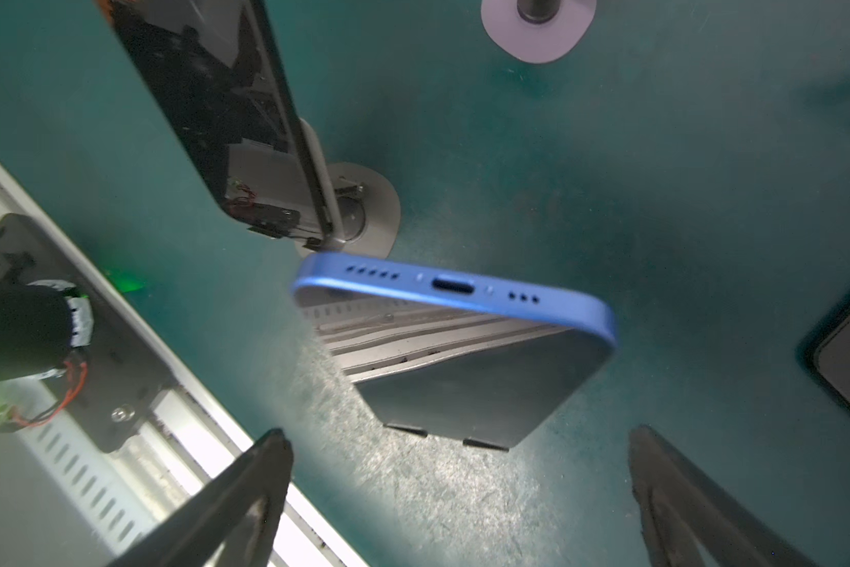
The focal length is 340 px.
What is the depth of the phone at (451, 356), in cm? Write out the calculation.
Physical span ≈ 6.6 cm
Opposite edges: (316, 333), (586, 379)
Span in pixels = √((586 - 316)² + (379 - 333)²) = 274 px
Depth = focal length · physical span / span in pixels = 340 · 6.6 / 274 = 8.2 cm
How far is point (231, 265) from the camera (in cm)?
27.5
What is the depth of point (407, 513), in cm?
24.7
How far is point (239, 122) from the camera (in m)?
0.143
